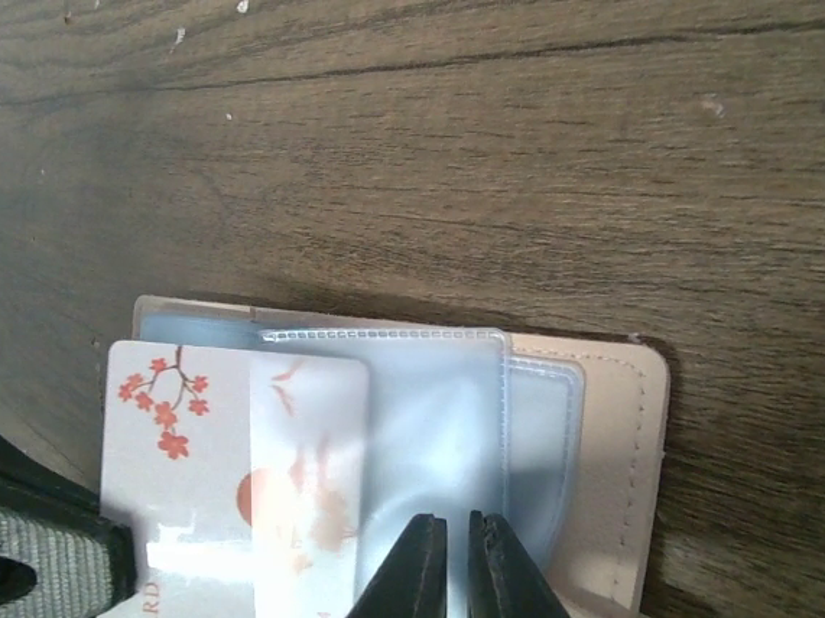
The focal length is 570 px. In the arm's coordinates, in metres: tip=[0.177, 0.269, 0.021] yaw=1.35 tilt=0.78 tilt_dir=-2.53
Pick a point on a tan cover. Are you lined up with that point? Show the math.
Tan cover: at (619, 462)
Going straight down, the gripper lands at: (468, 546)
Offset right in the picture ~ 0.025 m
Offset up in the picture ~ 0.016 m
Picture right, in the arm's axes = (cos(yaw), sin(yaw)) = (cos(1.35), sin(1.35)) = (0.219, 0.976)
Picture up, in the arm's axes = (-sin(yaw), cos(yaw)) = (-0.976, 0.219)
Move = offset right * picture right + offset up * picture up = 0.025 * (0.219, 0.976) + 0.016 * (-0.976, 0.219) = (-0.010, 0.028) m
Target = tip + move = (0.177, 0.269) + (-0.010, 0.028) = (0.167, 0.297) m
Distance to move = sqrt((-0.010)**2 + 0.028**2) = 0.030 m
Lined up (within 0.02 m)? 0.030 >= 0.02, so no
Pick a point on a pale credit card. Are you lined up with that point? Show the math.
Pale credit card: at (229, 493)
Going straight down, the gripper lands at: (468, 546)
Offset right in the picture ~ -0.045 m
Offset up in the picture ~ 0.006 m
Picture right, in the arm's axes = (cos(yaw), sin(yaw)) = (cos(1.35), sin(1.35)) = (0.219, 0.976)
Picture up, in the arm's axes = (-sin(yaw), cos(yaw)) = (-0.976, 0.219)
Move = offset right * picture right + offset up * picture up = -0.045 * (0.219, 0.976) + 0.006 * (-0.976, 0.219) = (-0.016, -0.043) m
Target = tip + move = (0.177, 0.269) + (-0.016, -0.043) = (0.161, 0.226) m
Distance to move = sqrt((-0.016)**2 + (-0.043)**2) = 0.046 m
Lined up (within 0.02 m)? 0.046 >= 0.02, so no
